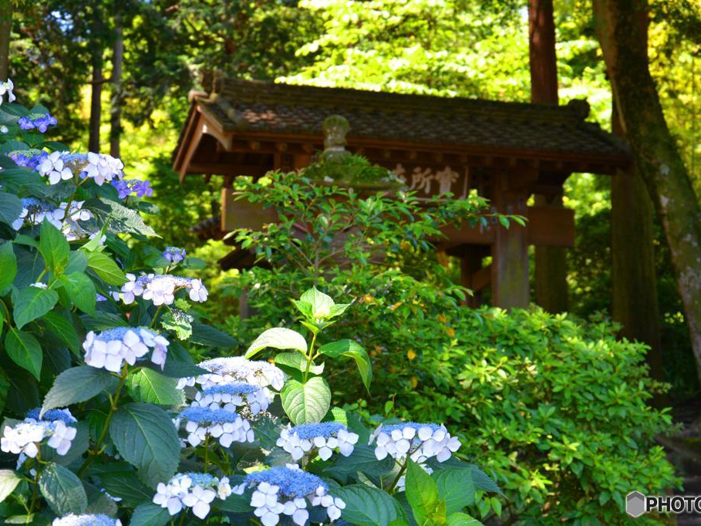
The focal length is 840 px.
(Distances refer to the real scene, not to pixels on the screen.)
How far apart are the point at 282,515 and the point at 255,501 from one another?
133mm

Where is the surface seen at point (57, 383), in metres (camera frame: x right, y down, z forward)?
(-0.57, 0.23, 1.64)

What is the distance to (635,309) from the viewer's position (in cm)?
1317

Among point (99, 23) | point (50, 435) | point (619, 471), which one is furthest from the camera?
point (99, 23)

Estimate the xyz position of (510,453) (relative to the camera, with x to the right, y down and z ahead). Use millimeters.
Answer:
(939, 1123, 4913)

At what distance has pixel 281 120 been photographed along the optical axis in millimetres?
10291

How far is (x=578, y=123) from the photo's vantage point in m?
12.0

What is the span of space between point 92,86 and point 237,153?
7625 mm

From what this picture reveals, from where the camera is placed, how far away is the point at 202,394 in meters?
1.95

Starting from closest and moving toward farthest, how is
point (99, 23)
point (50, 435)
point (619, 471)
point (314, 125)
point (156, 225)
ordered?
point (50, 435), point (619, 471), point (314, 125), point (99, 23), point (156, 225)

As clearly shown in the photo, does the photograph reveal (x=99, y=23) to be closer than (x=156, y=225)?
Yes

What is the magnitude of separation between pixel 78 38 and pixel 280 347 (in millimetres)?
16514

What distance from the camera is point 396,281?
16.1ft

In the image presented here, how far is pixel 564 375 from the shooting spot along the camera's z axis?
5113 millimetres

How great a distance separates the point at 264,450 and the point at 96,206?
3.05 feet

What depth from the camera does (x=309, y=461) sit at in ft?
6.64

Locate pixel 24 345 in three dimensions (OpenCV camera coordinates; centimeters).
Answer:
(-66, 17, 171)

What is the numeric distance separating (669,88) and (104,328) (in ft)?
51.1

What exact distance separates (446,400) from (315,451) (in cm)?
281

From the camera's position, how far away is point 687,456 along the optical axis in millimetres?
9073

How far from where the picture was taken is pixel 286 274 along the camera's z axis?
205 inches

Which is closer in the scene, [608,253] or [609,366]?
[609,366]

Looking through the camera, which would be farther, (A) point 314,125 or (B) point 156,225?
(B) point 156,225
